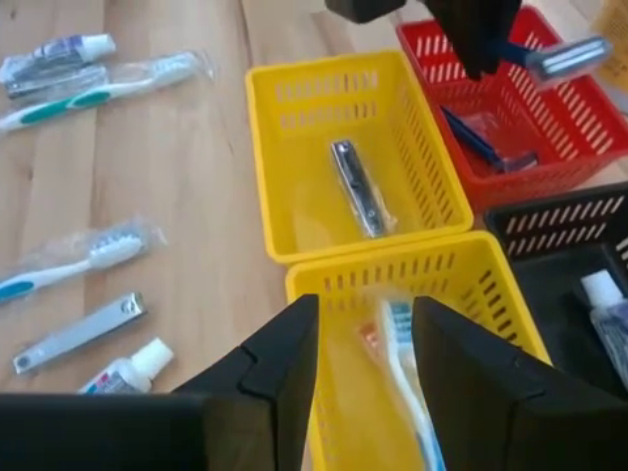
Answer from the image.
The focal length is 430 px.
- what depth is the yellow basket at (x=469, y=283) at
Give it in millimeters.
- 243 mm
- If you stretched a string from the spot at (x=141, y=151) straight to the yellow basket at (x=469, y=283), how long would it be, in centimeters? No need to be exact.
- 26 cm
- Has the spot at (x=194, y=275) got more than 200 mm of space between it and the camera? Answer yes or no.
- yes
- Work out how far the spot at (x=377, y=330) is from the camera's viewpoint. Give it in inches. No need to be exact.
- 9 in
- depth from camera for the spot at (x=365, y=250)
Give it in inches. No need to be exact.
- 9 in
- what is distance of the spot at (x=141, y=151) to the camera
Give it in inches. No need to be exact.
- 13 in
